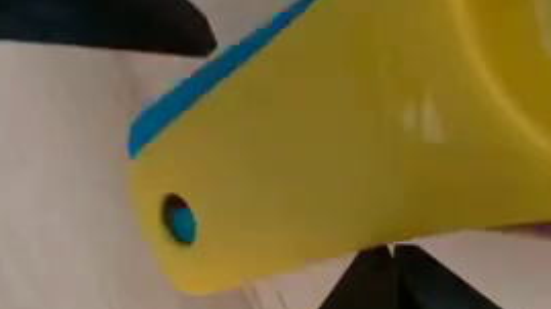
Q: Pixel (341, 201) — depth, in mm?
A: 100 millimeters
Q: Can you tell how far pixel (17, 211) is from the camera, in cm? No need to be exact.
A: 21 centimeters
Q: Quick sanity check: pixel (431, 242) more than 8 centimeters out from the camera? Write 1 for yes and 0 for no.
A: 1
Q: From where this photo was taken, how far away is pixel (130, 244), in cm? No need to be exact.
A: 19 centimeters
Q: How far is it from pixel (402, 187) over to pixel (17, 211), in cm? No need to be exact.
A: 15 centimeters
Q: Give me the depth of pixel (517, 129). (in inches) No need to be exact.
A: 3 inches
